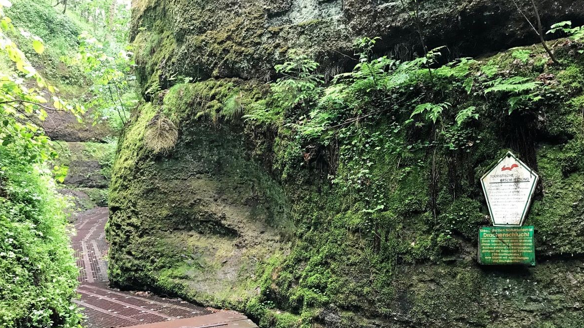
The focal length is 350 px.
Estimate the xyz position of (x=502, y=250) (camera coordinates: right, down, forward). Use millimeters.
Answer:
(2254, 930, 3748)

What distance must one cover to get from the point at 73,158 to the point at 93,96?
451 centimetres

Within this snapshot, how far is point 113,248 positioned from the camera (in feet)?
25.5

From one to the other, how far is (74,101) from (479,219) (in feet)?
17.8

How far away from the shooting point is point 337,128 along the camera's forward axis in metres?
5.39

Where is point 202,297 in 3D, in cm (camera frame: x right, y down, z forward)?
(-165, 246, 645)

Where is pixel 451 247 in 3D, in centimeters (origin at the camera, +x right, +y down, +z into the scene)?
(187, 97, 409)

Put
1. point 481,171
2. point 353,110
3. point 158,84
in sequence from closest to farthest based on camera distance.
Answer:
1. point 481,171
2. point 353,110
3. point 158,84

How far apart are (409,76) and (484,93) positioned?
95 cm

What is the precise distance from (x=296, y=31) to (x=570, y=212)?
5.05 metres

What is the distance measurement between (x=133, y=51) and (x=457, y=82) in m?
9.43

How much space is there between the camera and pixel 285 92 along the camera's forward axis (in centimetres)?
614

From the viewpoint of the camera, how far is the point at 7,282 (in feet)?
12.4

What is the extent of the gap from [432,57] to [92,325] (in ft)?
21.2

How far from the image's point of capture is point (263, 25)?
699cm

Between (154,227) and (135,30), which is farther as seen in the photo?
(135,30)

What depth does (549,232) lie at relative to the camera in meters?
3.62

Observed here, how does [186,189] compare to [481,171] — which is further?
[186,189]

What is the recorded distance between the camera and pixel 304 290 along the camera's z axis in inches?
198

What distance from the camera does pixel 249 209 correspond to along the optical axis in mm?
7106

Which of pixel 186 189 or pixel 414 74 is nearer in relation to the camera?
pixel 414 74

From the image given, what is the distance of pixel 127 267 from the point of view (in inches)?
289

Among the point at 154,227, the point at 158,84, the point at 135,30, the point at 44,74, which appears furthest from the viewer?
the point at 44,74
